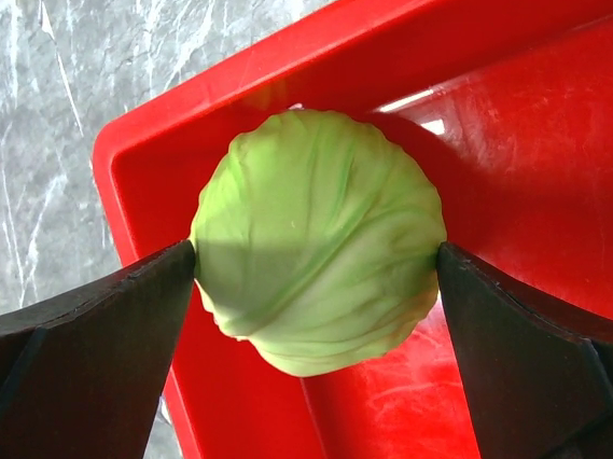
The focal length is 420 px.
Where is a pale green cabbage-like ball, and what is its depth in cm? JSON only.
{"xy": [317, 235], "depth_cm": 13.3}
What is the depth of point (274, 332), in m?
0.14
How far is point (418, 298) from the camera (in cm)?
14.2
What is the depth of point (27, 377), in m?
0.07
